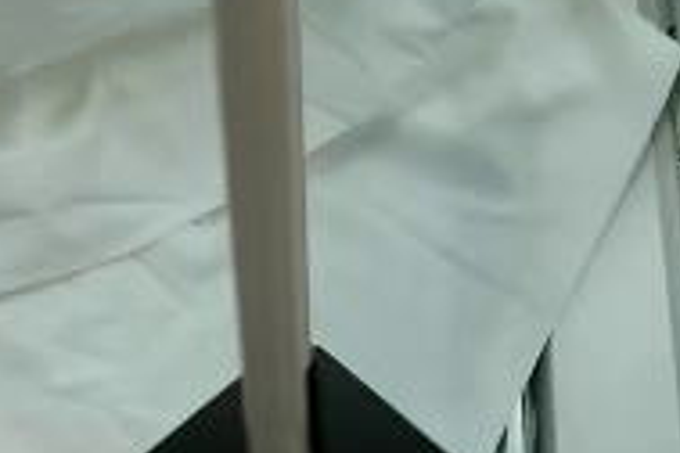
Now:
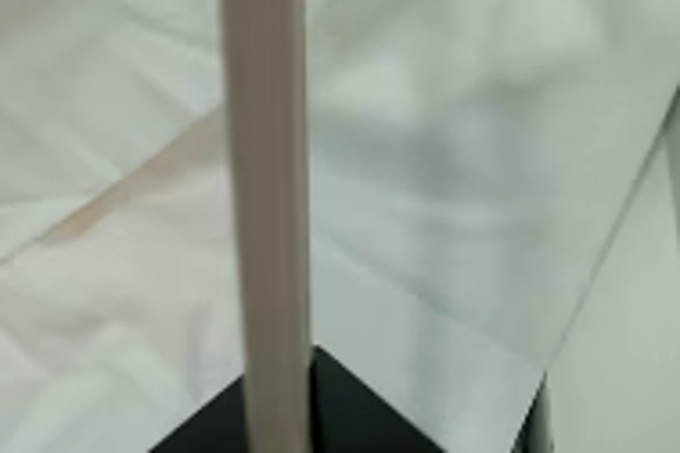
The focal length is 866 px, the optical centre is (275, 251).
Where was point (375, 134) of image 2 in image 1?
[424, 142]
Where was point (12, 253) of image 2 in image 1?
[151, 212]
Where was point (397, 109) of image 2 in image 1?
[441, 124]
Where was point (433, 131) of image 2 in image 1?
[468, 142]
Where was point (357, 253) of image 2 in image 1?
[407, 229]
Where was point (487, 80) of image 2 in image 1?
[511, 107]
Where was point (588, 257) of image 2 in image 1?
[587, 244]
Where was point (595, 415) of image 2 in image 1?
[590, 364]
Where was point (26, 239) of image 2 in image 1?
[162, 202]
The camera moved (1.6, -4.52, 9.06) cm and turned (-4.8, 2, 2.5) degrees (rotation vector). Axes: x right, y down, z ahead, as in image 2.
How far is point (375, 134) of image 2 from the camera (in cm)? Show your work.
In image 1: (424, 142)
Lens distortion: small
With the camera's turn undone = (424, 142) rotated by (4.8, -2, -2.5) degrees = (388, 62)
Parallax in y = 62 - 134 = -72 px
Pixels from centre = 62 - 251 = -189 px
Depth = (focal length × move down - pixels from centre × move ahead) / parallax = (866 × (-4.52) - (-189) × 9.06) / (-72) = (-3914.32 - (-1712.34)) / (-72) = -2201.98 / (-72) = 30.6 cm
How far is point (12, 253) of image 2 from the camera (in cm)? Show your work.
In image 1: (151, 212)
Lens distortion: small
With the camera's turn undone = (151, 212) rotated by (4.8, -2, -2.5) degrees = (116, 145)
Parallax in y = 145 - 253 = -108 px
Pixels from centre = 145 - 251 = -106 px
Depth = (focal length × move down - pixels from centre × move ahead) / parallax = (866 × (-4.52) - (-106) × 9.06) / (-108) = (-3914.32 - (-960.36)) / (-108) = -2953.96 / (-108) = 27.4 cm
